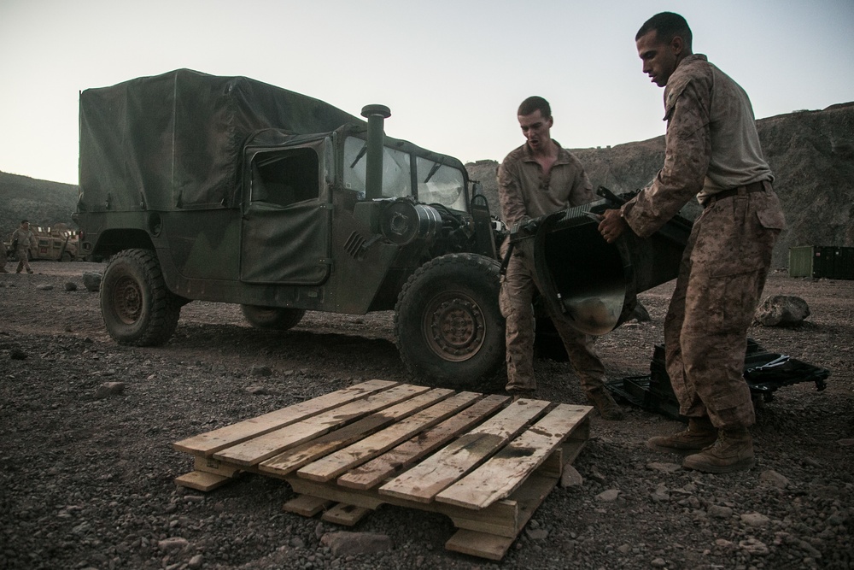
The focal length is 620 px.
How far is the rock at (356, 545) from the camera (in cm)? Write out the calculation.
Opposite edges: (322, 543), (391, 543)
True size ≈ 22.1 cm
Apparent size = 391 − 322 = 69 px
Depth = focal length × true size ÷ apparent size = 620 × 22.1 ÷ 69 = 198.6 cm
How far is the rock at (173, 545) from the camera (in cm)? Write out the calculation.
Opposite edges: (157, 548), (187, 540)
True size ≈ 9.8 cm
Apparent size = √((187 − 157)² + (548 − 540)²) = 31 px
Depth = focal length × true size ÷ apparent size = 620 × 9.8 ÷ 31 = 196.0 cm
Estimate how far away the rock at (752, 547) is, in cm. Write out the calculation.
Opposite edges: (740, 541), (769, 553)
True size ≈ 9.9 cm
Apparent size = √((769 − 740)² + (553 − 541)²) = 31 px
Depth = focal length × true size ÷ apparent size = 620 × 9.9 ÷ 31 = 198.0 cm
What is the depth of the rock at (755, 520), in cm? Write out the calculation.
Opposite edges: (740, 519), (770, 519)
True size ≈ 10.3 cm
Apparent size = 770 − 740 = 30 px
Depth = focal length × true size ÷ apparent size = 620 × 10.3 ÷ 30 = 212.9 cm
